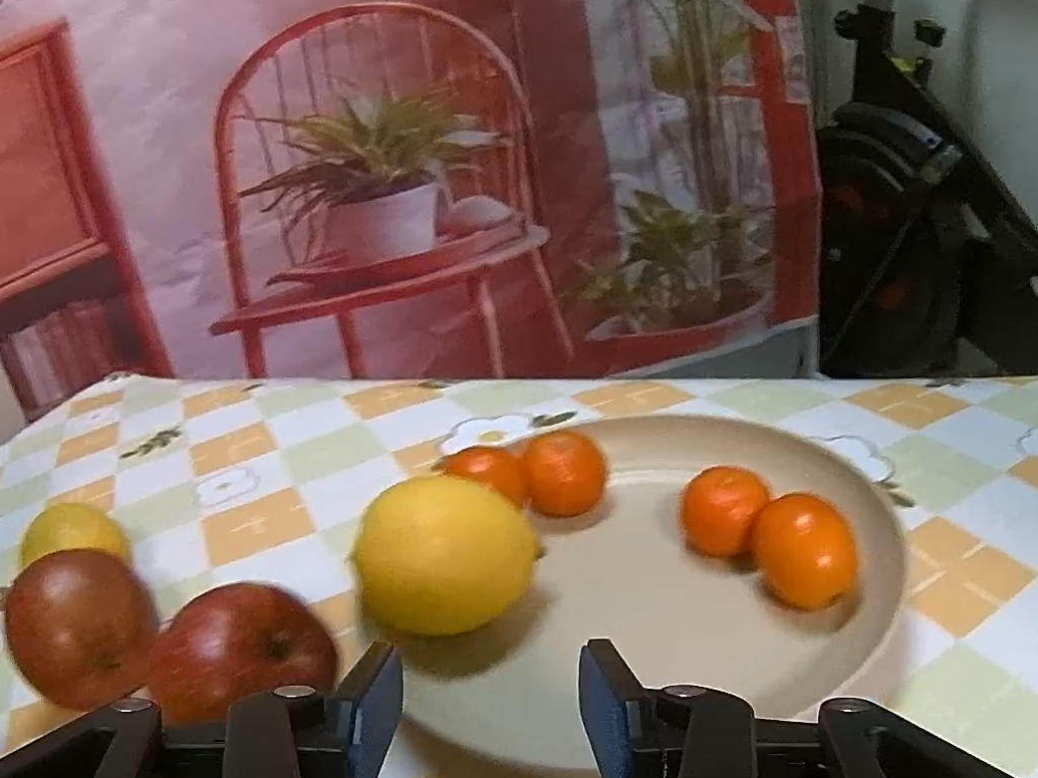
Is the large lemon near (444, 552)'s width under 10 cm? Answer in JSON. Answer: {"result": true}
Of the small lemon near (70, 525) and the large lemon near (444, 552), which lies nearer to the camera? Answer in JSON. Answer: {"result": "large lemon"}
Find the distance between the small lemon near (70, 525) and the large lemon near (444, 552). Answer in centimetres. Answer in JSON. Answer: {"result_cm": 18.7}
